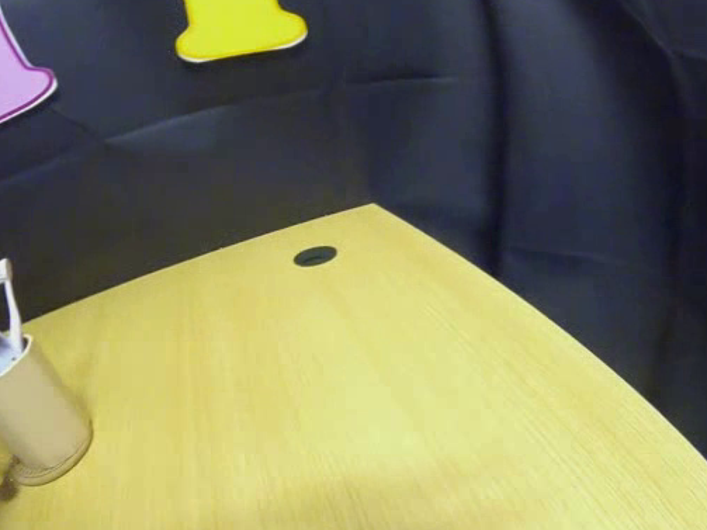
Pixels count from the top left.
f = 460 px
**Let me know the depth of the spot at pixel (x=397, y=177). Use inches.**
26.3

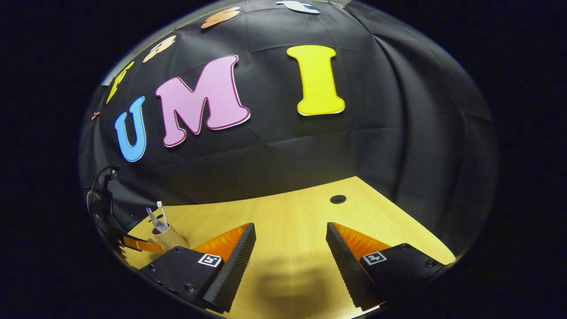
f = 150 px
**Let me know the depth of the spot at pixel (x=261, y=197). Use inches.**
21.2

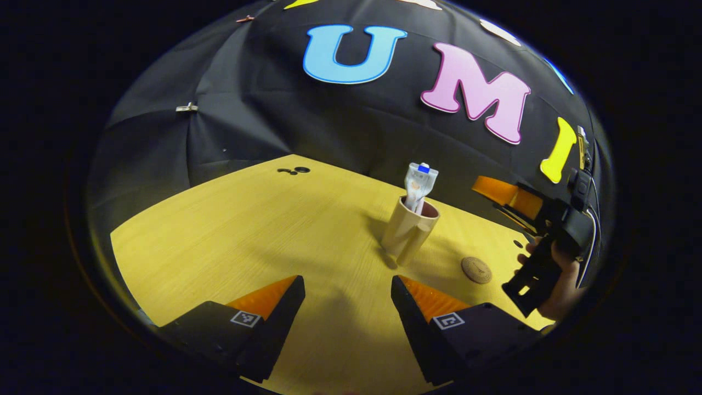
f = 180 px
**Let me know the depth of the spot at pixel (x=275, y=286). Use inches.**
4.5

